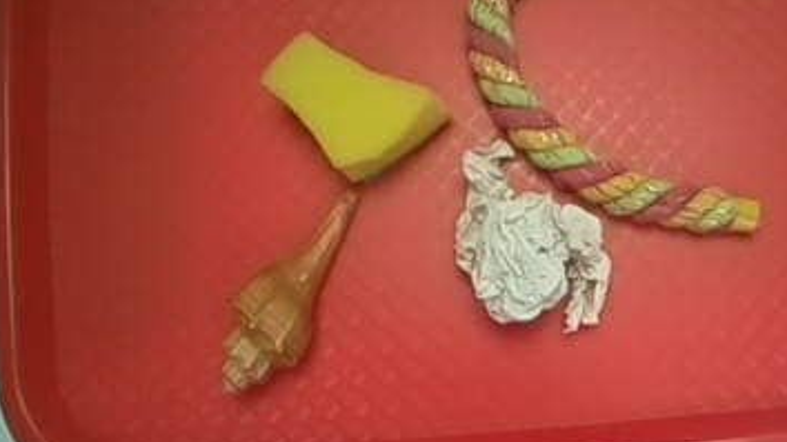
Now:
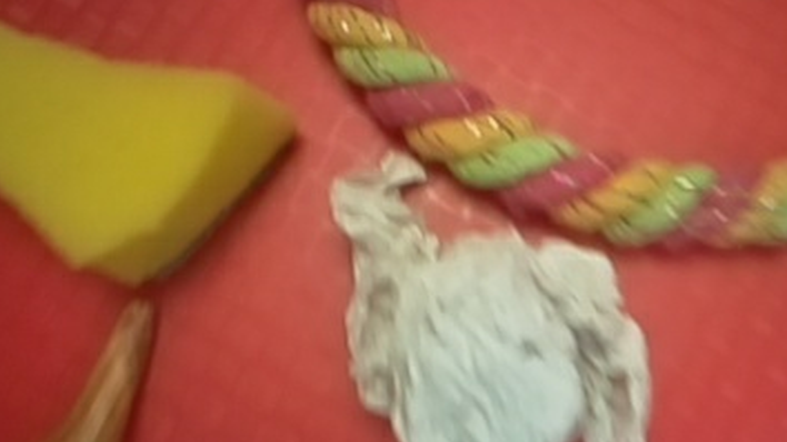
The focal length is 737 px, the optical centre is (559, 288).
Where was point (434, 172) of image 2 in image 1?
[519, 154]
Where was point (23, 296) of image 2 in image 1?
[292, 176]
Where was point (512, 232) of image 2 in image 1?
[549, 194]
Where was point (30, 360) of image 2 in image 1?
[290, 210]
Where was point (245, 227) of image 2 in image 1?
[414, 163]
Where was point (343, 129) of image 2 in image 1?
[475, 121]
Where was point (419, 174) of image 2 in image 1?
[511, 154]
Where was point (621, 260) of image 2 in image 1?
[608, 221]
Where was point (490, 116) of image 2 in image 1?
[554, 132]
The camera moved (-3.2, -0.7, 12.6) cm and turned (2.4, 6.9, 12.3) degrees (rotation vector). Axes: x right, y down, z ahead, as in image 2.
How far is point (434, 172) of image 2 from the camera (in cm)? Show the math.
Same point in image 1: (519, 154)
Lens distortion: small
Without the rotation = (519, 154) rotated by (-2.4, -6.9, -12.3) degrees = (405, 205)
Disparity in y = 205 - 172 = 33 px
Pixels from centre = 205 - 288 = -83 px
Depth = (focal length * move down - pixels from centre * move ahead) / disparity = (737 * (-0.7) - (-83) * 12.6) / 33 = (-515.9 - (-1045.8)) / 33 = 529.9 / 33 = 16.1 cm
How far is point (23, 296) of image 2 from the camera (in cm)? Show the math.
Same point in image 1: (292, 176)
Lens distortion: too large to triangulate
Depth by eye: about 14.7 cm
